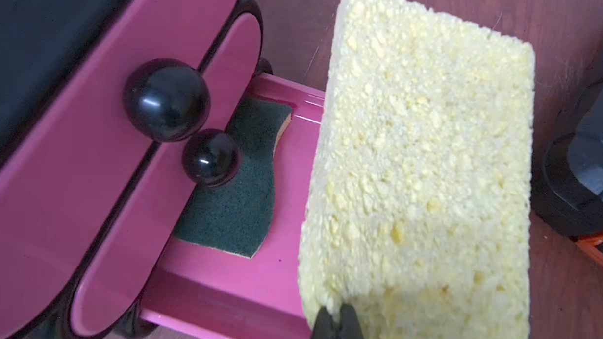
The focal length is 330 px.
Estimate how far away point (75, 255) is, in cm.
12.4
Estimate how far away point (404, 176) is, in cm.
10.3
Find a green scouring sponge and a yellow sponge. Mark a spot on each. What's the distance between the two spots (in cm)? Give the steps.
Green scouring sponge: pixel (236, 196), depth ~ 23.7 cm
Yellow sponge: pixel (419, 181), depth ~ 10.3 cm
Offset across the image ~ 10.2 cm
Depth offset = 23.7 - 10.3 = 13.4 cm
Total distance = sqrt(offset across the image**2 + depth offset**2) = sqrt(10.2**2 + 13.4**2) = 16.8 cm
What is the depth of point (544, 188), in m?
0.240
